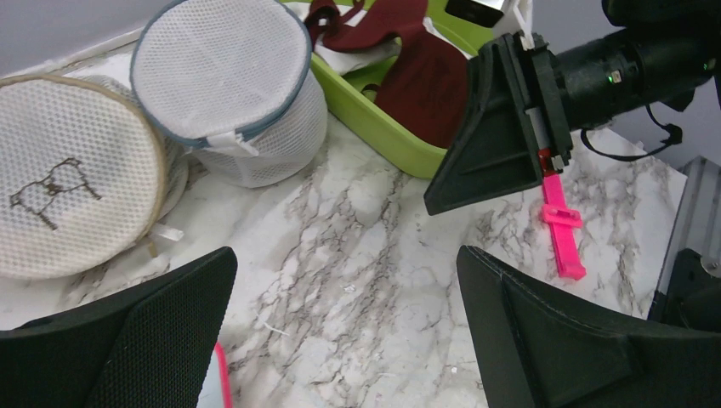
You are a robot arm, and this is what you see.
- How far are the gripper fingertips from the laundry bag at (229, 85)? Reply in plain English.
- The gap between the jaw tips and the laundry bag at (229, 85) is about 23.9 cm.
